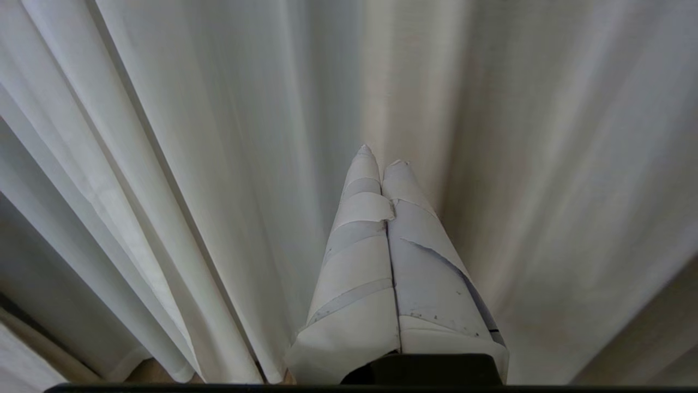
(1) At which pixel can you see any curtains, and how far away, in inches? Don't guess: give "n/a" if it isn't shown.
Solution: (164, 164), 20 inches
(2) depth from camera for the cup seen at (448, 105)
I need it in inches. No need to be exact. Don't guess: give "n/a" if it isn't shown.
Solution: n/a
